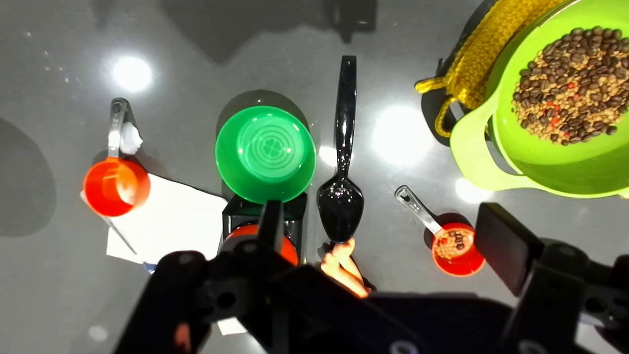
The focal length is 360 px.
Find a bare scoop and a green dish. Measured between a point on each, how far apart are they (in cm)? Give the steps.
Bare scoop: at (116, 187), depth: about 49.4 cm
Green dish: at (265, 155), depth: about 45.9 cm
Difference in the image plane: about 21.3 cm
Depth difference = 49.4 - 45.9 = 3.5 cm
Straight-line distance = sqrt(difference in the image plane^2 + depth difference^2) = sqrt(21.3^2 + 3.5^2) = 21.6 cm
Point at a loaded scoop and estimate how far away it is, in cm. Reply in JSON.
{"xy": [462, 266], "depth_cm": 47.1}
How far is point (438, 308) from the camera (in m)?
0.092
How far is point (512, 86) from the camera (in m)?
0.393
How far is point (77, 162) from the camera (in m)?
0.497
